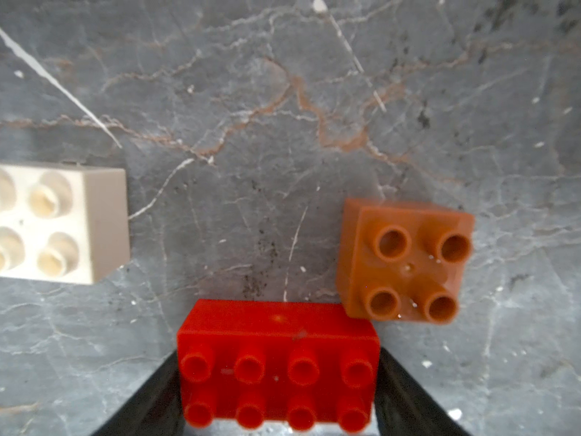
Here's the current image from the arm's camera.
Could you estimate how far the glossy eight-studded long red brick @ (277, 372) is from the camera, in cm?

around 7.8 cm

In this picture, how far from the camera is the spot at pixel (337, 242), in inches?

around 3.5 in

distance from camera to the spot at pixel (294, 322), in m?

around 0.083 m

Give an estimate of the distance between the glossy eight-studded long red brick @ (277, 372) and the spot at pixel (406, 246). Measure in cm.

around 5.3 cm

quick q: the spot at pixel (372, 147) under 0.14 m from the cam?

yes

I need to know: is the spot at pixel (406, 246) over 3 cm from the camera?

yes

